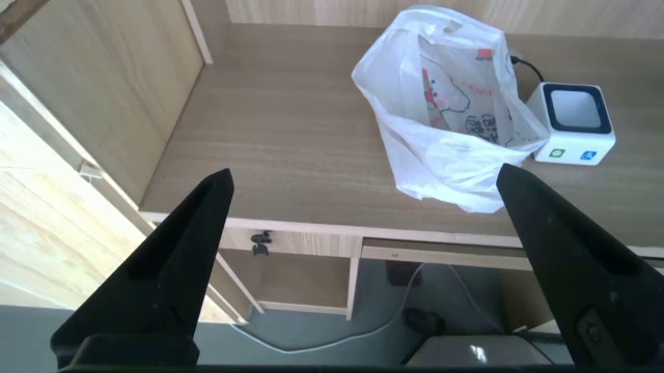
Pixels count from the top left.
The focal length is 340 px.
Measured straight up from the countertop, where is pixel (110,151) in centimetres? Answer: It's 9.0 cm up.
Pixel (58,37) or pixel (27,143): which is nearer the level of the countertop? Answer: It's pixel (27,143).
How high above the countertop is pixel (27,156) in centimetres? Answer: Its height is 13.1 cm.
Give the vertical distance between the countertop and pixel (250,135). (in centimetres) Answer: It's 0.0 cm up.
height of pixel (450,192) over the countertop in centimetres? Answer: It's 4.7 cm up.
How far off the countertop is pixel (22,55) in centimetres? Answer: It's 22.4 cm up.
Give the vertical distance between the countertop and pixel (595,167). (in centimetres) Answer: It's 0.0 cm up.
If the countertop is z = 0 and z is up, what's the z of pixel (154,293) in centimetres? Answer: Its height is 32.8 cm.
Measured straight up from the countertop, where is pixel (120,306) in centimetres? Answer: Its height is 33.0 cm.
